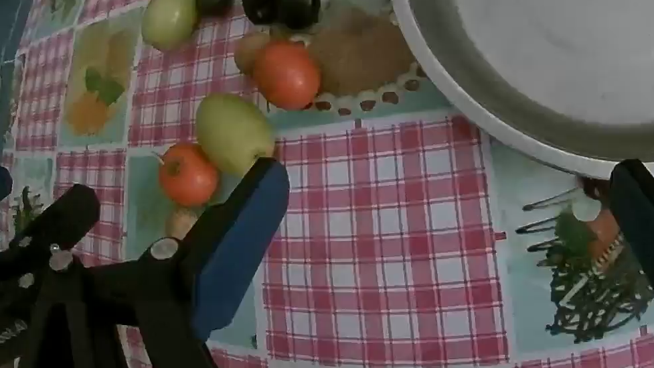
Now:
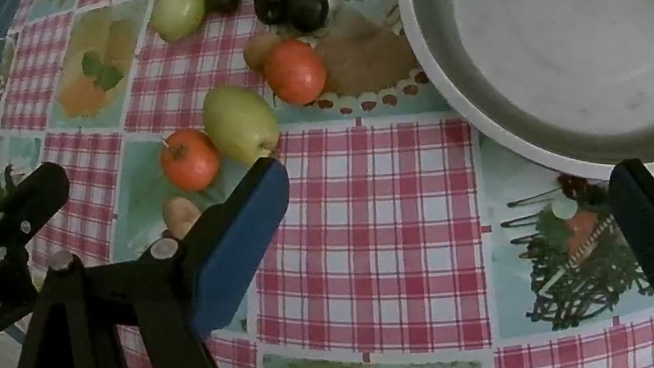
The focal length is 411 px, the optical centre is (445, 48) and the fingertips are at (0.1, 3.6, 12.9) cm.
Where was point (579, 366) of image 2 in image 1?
out of view
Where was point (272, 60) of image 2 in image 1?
[261, 64]
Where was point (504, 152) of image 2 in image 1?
[511, 150]
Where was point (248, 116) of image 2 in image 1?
[240, 125]
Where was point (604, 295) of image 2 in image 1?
[631, 304]
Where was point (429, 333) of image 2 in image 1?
[442, 348]
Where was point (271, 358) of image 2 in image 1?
out of view
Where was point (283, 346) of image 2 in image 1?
[293, 363]
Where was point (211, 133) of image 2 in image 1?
[204, 147]
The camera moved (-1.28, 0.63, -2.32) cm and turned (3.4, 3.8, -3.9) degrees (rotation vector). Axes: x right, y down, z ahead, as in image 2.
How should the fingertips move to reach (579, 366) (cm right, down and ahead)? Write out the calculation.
Same point in image 1: out of view, so can't triangulate
Depth ≈ 14.7 cm
Right of the camera ≈ 6.5 cm
Down from the camera ≈ 15.4 cm
Offset = (right, down, depth) - fingertips = (6.5, 15.4, 14.7) - (0.1, 3.6, 12.9) = (6.4, 11.8, 1.8) cm
Is that point where the fingertips would close? no
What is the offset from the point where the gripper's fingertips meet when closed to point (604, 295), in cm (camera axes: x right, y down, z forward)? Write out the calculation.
Same point in image 1: (631, 304)
Lens distortion: too large to triangulate
Depth ≈ 16.6 cm
Right of the camera ≈ 7.9 cm
Down from the camera ≈ 12.3 cm
Offset = (right, down, depth) - fingertips = (7.9, 12.3, 16.6) - (0.1, 3.6, 12.9) = (7.8, 8.7, 3.7) cm
Is that point where the fingertips would close? no
